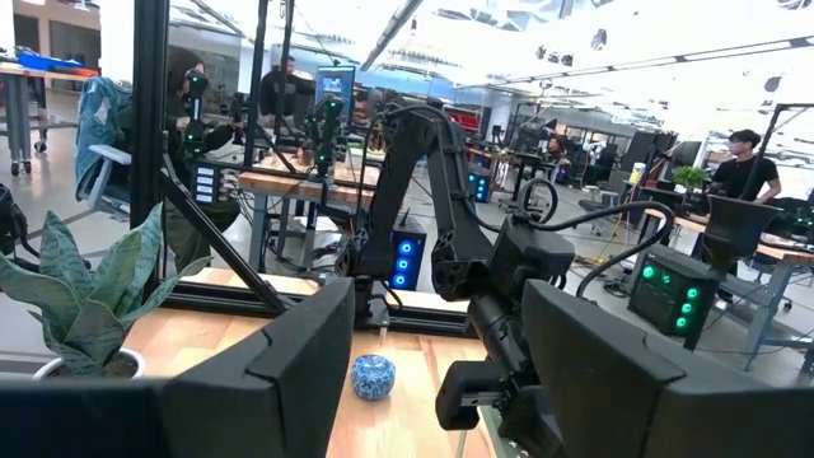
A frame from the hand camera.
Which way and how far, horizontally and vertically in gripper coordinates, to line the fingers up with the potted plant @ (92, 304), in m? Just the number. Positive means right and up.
-0.283, -0.134
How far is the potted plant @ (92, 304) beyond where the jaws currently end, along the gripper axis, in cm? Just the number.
21.4
